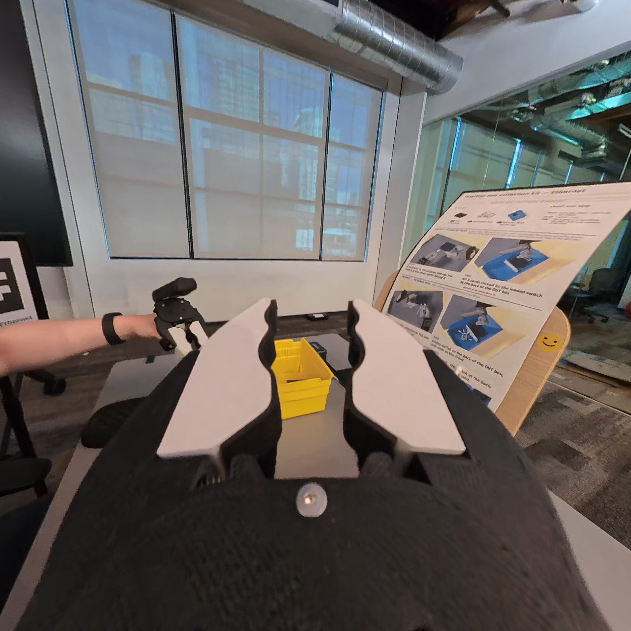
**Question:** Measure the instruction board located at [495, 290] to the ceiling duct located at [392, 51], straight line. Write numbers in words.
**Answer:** Three hundred seven centimetres

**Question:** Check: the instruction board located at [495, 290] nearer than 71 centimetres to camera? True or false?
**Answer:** True

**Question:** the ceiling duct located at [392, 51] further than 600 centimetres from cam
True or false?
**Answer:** False

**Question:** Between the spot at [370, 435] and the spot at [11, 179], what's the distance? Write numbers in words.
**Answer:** One hundred seventy centimetres

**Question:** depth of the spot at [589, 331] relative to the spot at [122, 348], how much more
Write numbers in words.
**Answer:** One hundred forty-three centimetres

